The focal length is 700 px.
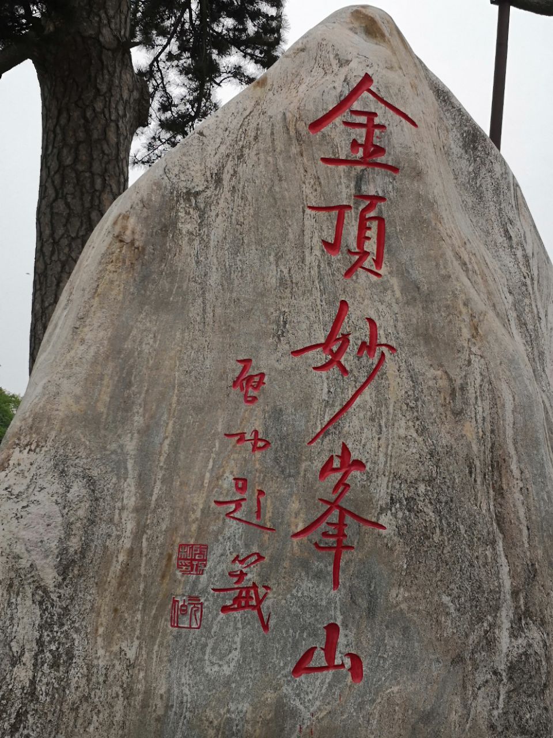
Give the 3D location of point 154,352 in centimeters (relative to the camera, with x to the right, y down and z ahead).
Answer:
(-41, -6, 240)

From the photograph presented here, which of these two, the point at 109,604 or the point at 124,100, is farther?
the point at 124,100

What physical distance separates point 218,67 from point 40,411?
3.95 m

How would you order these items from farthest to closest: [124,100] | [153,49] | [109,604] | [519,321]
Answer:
1. [153,49]
2. [124,100]
3. [519,321]
4. [109,604]

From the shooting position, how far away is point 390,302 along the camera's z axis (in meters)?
2.48

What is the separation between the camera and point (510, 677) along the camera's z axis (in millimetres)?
2281

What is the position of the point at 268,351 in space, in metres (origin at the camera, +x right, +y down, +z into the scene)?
(-0.03, -0.06, 2.42)

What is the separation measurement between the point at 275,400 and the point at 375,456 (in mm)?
388

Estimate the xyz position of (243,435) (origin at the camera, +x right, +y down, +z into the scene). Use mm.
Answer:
(-109, 222, 2371)

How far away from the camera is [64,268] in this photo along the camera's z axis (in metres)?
4.05

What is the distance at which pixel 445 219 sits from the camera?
8.45 ft

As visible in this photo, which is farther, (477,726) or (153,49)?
(153,49)

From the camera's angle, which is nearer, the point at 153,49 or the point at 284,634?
the point at 284,634

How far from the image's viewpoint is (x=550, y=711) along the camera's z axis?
2.31m

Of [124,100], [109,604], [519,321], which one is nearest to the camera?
[109,604]

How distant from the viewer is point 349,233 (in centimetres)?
252

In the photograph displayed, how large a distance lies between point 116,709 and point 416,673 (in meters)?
0.95

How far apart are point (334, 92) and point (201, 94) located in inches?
124

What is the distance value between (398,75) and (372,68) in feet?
0.36

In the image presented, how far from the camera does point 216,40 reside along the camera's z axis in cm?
530

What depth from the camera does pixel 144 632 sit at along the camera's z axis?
7.32 ft

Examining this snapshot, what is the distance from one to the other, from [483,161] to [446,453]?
4.32ft

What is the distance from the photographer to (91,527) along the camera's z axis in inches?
89.4
